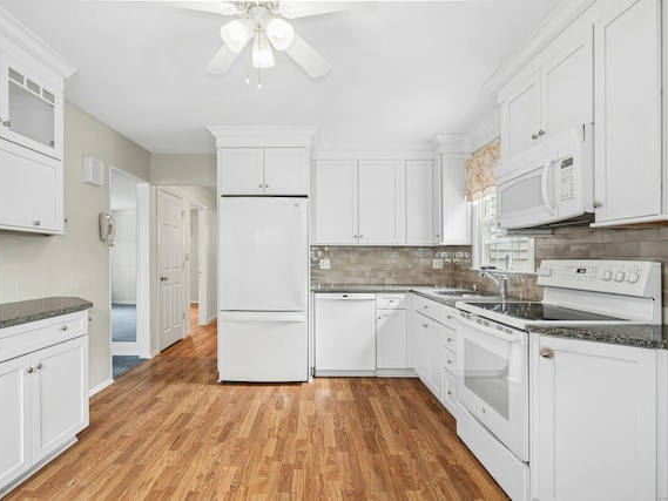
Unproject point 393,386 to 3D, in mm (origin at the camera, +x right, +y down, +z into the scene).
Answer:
(561, 1283, 3463)

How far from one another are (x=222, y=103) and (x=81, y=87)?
99 cm

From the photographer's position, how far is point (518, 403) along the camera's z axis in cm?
175

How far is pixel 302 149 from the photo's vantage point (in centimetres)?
349

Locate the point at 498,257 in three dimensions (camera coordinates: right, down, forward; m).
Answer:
(1.49, 0.06, 3.36)

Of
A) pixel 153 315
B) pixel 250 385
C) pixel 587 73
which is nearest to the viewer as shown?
pixel 587 73

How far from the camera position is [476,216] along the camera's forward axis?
147 inches

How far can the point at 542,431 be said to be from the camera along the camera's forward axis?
64.9 inches

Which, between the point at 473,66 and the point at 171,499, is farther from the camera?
the point at 473,66

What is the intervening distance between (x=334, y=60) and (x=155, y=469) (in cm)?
266

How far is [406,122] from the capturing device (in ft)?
11.0

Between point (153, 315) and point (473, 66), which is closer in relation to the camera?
point (473, 66)

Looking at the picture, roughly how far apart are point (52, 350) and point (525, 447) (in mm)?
2542

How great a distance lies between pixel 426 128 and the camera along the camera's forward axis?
3506mm

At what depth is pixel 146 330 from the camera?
4225 millimetres

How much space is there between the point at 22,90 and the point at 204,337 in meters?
3.94

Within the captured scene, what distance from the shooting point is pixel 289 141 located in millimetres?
3479

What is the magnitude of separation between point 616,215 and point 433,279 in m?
2.64

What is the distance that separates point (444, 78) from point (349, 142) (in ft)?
4.87

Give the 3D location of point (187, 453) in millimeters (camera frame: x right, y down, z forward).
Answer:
(-915, 1263, 2249)

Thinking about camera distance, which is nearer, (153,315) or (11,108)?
(11,108)

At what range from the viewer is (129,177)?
3.86m

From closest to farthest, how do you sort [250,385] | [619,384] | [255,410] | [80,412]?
1. [619,384]
2. [80,412]
3. [255,410]
4. [250,385]
